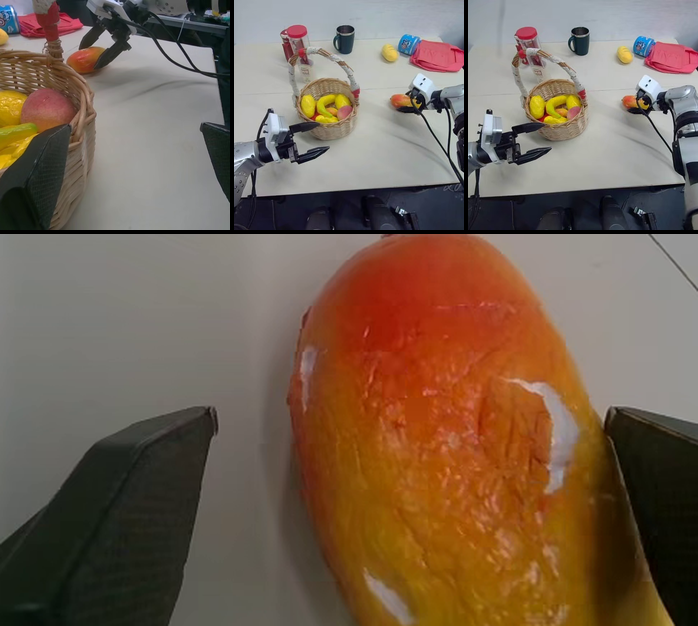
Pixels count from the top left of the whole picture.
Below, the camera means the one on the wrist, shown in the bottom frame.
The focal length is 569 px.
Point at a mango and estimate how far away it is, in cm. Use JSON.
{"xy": [470, 489], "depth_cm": 7.6}
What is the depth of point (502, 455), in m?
0.079
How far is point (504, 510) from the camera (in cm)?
7.6
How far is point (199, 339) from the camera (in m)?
0.133
